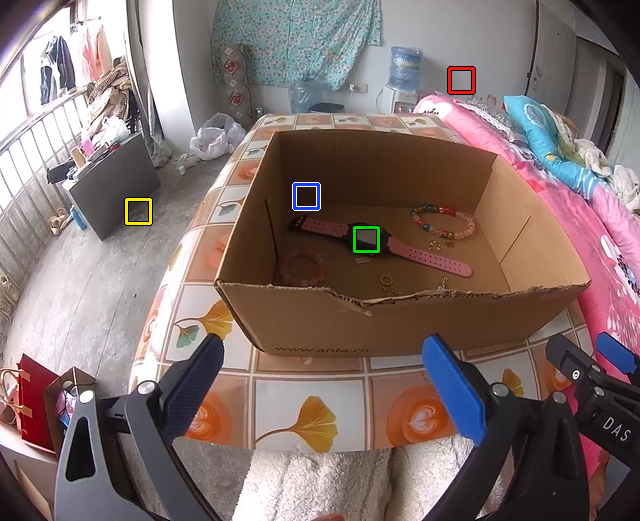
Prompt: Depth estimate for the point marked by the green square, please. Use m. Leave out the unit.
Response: 0.276

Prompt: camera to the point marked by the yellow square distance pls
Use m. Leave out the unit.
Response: 1.140

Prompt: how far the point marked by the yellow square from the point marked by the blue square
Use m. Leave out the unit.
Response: 1.362

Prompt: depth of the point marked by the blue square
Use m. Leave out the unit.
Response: 0.326

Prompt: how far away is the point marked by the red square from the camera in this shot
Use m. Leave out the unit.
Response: 1.422

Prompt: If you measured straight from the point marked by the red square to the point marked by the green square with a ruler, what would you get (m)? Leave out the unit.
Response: 2.321

